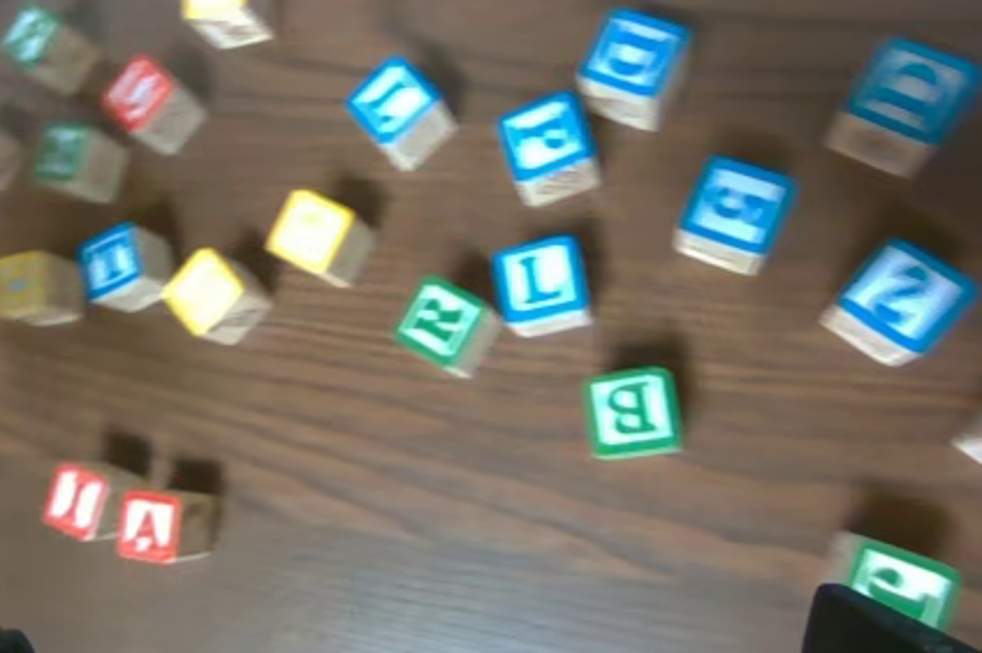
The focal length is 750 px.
estimated width of the cube at x=742, y=197 (mm) ... 32
line length the block at x=906, y=297 to the cube at x=742, y=197 (mm) ... 63
